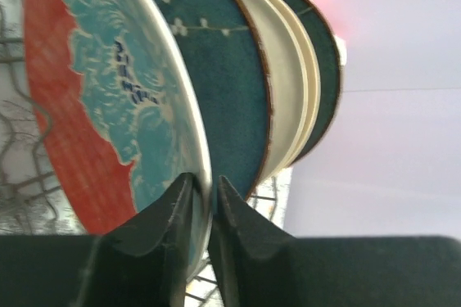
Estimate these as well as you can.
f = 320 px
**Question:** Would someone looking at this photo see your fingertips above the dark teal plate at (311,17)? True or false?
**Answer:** false

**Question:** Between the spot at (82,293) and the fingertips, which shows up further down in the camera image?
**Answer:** the spot at (82,293)

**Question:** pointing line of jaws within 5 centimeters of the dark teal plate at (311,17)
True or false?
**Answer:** false

